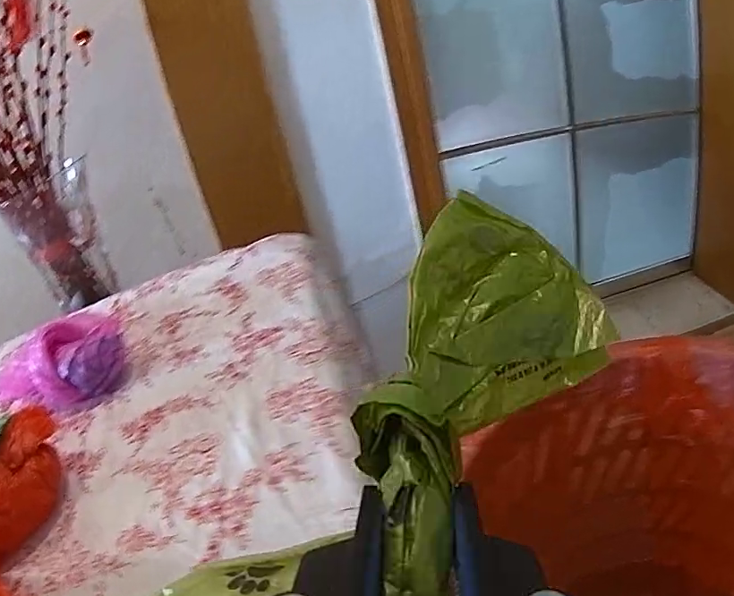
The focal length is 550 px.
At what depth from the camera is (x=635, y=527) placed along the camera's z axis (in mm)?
358

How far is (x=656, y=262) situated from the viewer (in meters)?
1.60

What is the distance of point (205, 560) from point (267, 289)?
26.6cm

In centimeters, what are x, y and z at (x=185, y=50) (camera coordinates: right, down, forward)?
(-29.5, -40.4, 79.2)

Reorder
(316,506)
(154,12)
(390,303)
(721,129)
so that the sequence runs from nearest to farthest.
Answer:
1. (316,506)
2. (154,12)
3. (390,303)
4. (721,129)

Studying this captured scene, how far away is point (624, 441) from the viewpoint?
32.9cm

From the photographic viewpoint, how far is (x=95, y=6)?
0.72 meters

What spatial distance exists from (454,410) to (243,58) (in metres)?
0.84

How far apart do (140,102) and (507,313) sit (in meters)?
0.86

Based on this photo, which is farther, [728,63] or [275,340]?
[728,63]

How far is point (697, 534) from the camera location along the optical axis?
33.5 cm

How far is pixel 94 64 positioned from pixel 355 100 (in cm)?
45.0

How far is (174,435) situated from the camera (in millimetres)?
327

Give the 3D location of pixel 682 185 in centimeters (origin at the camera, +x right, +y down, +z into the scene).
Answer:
(95.4, -37.5, 147.3)

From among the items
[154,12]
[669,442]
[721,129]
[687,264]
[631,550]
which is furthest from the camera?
[687,264]

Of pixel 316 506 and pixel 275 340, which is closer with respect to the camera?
pixel 316 506

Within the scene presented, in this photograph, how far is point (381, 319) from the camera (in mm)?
1125

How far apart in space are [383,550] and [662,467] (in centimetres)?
32.0

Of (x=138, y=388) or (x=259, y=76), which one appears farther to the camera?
(x=259, y=76)

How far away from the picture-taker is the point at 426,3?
1.11 meters

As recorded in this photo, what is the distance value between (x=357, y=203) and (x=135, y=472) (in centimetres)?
75.9

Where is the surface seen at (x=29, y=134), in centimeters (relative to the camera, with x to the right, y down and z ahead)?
(-39.7, -20.3, 54.1)

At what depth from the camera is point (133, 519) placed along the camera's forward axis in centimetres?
27.2
